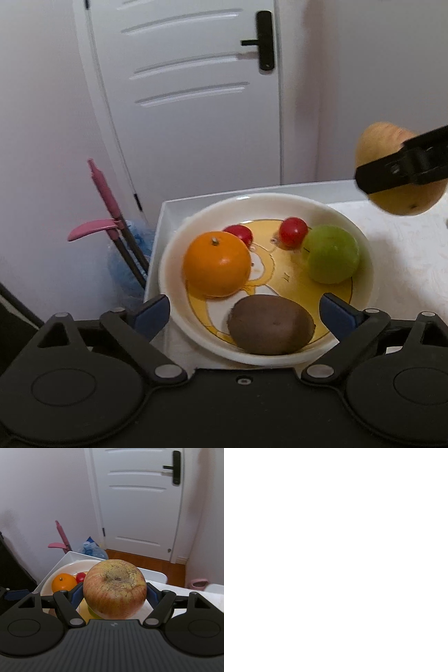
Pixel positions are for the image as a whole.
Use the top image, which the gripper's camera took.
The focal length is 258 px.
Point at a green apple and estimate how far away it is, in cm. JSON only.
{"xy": [332, 254], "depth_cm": 20.3}
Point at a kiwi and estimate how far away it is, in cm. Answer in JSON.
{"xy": [271, 324], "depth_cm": 17.1}
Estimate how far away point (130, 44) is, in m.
0.740
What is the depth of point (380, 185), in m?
0.123
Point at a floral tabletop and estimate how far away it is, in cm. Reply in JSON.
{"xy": [420, 262], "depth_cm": 24.8}
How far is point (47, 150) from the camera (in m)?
0.585
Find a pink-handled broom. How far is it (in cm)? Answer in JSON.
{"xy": [105, 191], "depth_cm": 36.6}
